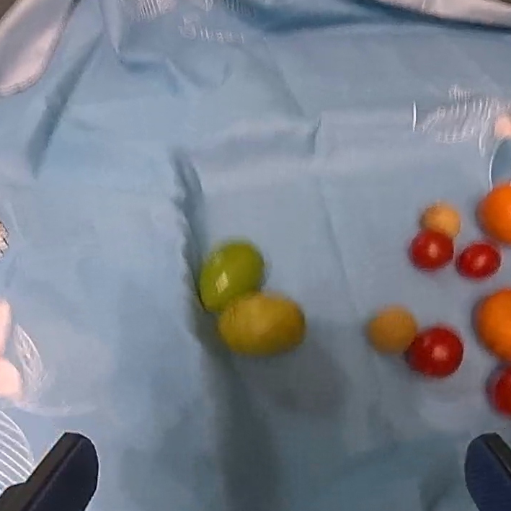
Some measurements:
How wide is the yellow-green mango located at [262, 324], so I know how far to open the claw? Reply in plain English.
I'd put it at 4.5 cm.

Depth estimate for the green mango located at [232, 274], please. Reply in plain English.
It's about 24.0 cm away.

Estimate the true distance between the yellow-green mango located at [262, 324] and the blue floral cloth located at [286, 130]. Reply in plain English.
Estimated: 16.8 cm.

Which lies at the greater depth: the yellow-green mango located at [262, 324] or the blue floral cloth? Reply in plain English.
That's the blue floral cloth.

